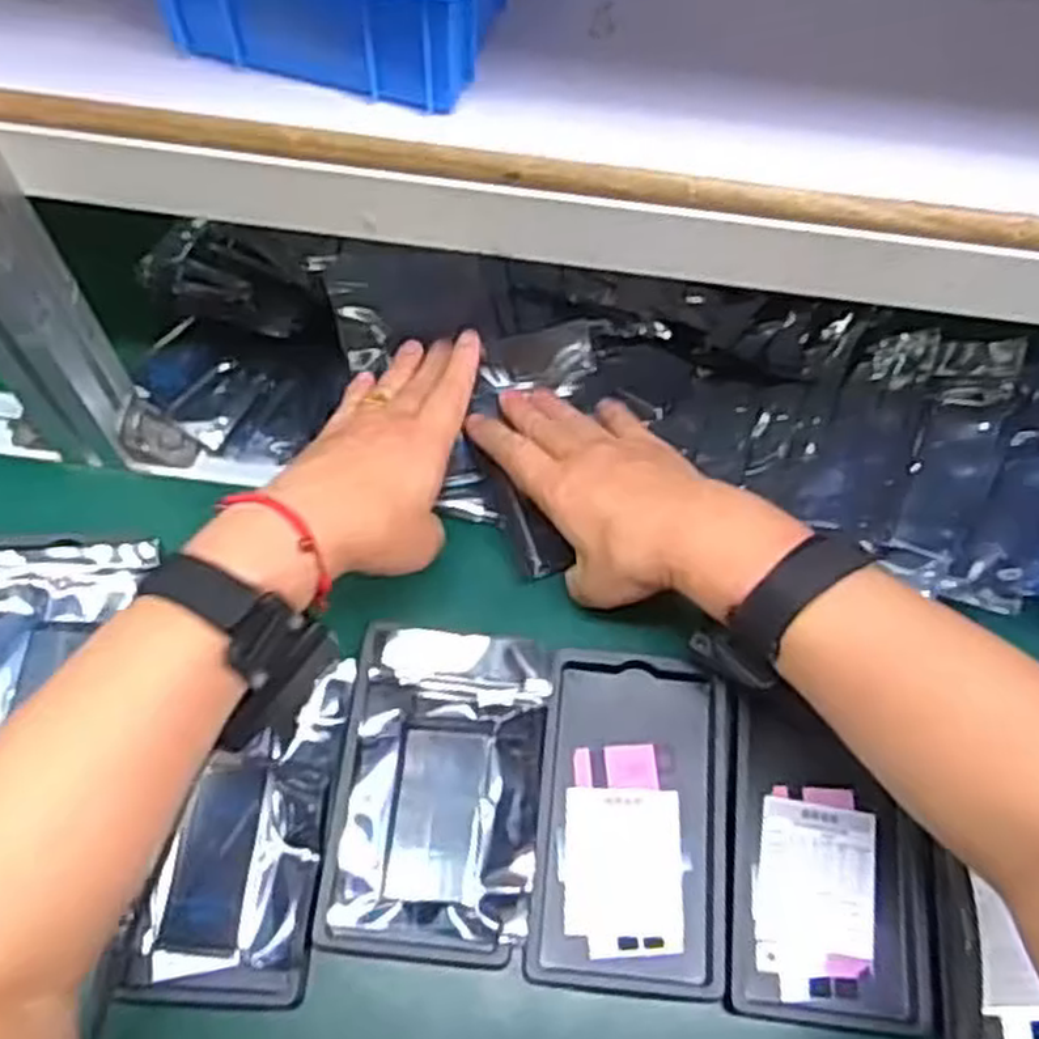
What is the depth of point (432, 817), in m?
0.486
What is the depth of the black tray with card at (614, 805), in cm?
49.3
